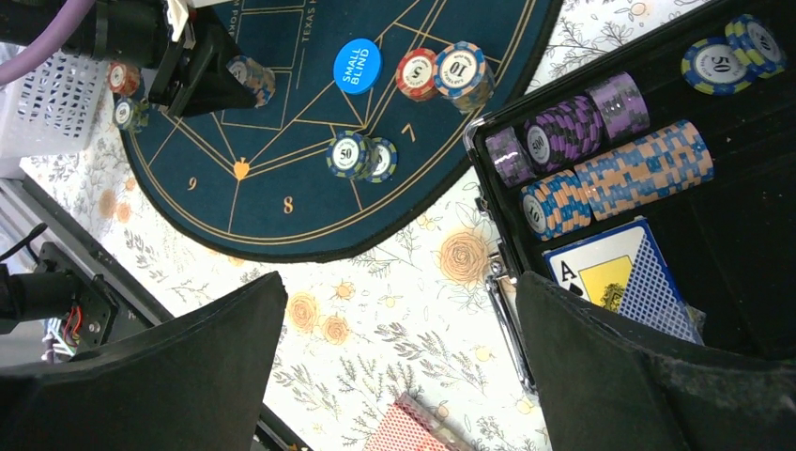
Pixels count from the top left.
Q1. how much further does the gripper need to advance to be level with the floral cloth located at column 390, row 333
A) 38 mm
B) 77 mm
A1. B

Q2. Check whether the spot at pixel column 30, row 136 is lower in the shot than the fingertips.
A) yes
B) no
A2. B

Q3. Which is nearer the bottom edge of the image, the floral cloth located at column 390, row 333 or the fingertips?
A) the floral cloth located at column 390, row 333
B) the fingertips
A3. A

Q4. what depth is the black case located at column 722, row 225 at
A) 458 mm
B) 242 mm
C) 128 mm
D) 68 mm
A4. B

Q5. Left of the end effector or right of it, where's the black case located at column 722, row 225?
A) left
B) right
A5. B

